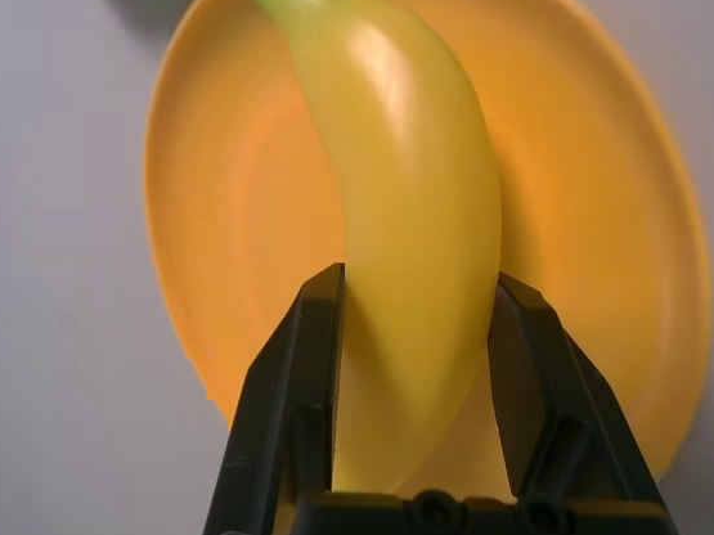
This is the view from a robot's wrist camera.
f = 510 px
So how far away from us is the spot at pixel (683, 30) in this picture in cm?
10.3
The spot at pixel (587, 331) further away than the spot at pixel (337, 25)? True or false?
true
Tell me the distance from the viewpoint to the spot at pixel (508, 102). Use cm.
13.2
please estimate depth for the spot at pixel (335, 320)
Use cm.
10.1
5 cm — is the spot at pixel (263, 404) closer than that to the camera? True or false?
false
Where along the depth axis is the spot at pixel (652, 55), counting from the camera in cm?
10.8
